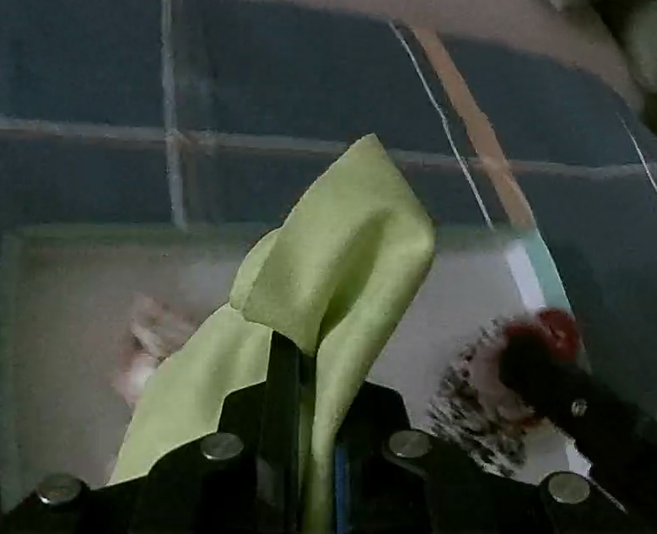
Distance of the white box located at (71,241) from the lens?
The white box located at (71,241) sits about 0.205m away.
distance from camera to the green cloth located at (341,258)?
It's about 0.110m away.
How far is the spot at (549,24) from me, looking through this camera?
Maybe 0.550m.
